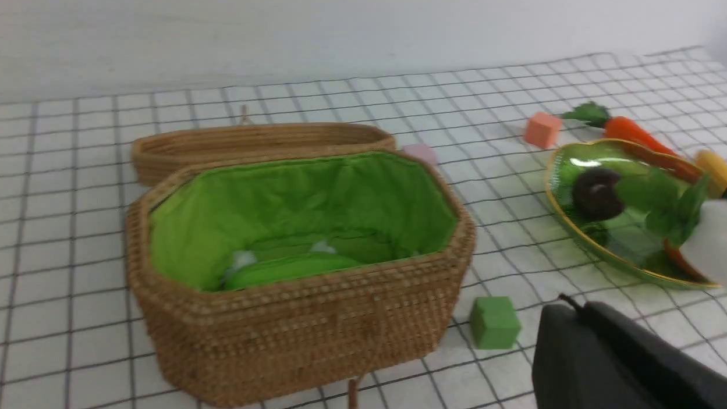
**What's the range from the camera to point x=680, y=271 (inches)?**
22.4 inches

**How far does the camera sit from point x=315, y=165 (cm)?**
49.2 centimeters

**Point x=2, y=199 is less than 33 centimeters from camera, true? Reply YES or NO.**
NO

